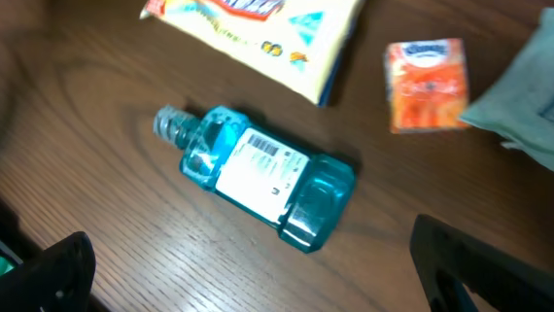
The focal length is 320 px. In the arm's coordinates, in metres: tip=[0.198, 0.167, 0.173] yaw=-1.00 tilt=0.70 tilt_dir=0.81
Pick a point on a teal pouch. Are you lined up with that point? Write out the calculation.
Teal pouch: at (513, 111)
Spot straight below the gripper: (282, 230)
Gap right in the picture ≈ 0.166 m
Gap up in the picture ≈ 0.082 m
Picture right, in the arm's axes = (cos(yaw), sin(yaw)) = (cos(-1.00), sin(-1.00)) = (0.540, -0.841)
Picture up, in the arm's axes = (-sin(yaw), cos(yaw)) = (0.841, 0.540)
Move = gap right × picture right + gap up × picture up = 0.166 × (0.540, -0.841) + 0.082 × (0.841, 0.540) = (0.159, -0.095) m
New position = tip + move = (0.198, 0.167) + (0.159, -0.095) = (0.357, 0.072) m
Length of the move = √(0.159² + (-0.095)²) = 0.185 m
Lined up (within 0.02 m)? 0.185 ≥ 0.02, so no
